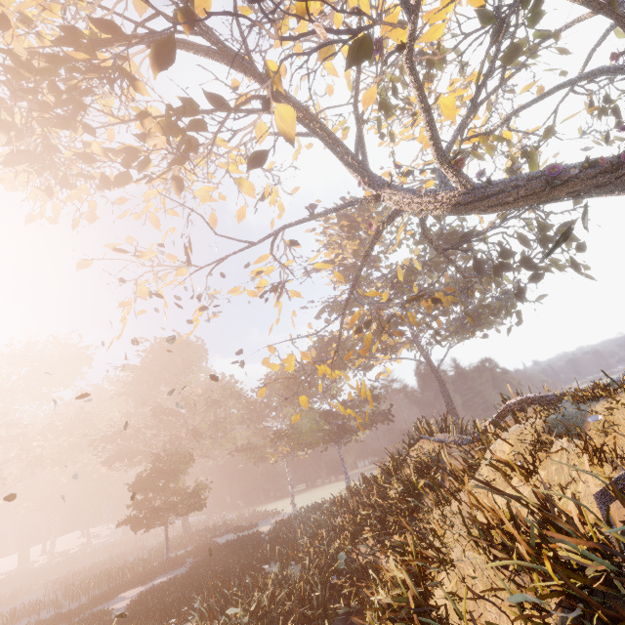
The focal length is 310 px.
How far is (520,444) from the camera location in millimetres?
8148

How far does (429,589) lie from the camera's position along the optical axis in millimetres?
6410

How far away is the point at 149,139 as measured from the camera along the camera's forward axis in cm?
1321

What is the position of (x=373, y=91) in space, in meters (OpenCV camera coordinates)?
(2.55, -9.22, 13.03)

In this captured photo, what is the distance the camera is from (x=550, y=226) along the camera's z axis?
1277 cm

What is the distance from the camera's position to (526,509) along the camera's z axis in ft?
21.0

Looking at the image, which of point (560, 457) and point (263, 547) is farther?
point (263, 547)

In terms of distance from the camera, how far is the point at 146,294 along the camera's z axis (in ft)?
43.8

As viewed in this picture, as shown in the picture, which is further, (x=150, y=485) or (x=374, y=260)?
(x=374, y=260)

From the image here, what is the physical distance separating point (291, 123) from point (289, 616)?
16266mm

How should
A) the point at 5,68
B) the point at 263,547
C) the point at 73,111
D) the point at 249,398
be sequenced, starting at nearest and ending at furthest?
the point at 5,68, the point at 73,111, the point at 263,547, the point at 249,398

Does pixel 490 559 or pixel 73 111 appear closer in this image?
pixel 490 559

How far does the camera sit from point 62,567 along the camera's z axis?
169 feet

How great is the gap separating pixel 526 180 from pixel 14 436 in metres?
60.5

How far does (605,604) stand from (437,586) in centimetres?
290

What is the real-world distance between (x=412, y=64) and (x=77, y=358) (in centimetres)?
6699

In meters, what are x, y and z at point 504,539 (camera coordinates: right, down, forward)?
(3.38, 4.00, 5.50)

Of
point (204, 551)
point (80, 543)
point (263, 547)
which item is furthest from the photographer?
point (80, 543)

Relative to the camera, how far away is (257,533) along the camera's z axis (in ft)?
95.7

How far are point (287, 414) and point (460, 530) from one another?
49.8 meters

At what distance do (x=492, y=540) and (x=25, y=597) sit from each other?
59550 millimetres

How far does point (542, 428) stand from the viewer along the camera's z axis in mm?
8008

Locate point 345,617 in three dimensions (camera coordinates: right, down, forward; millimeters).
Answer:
(1178, 10986, 11250)
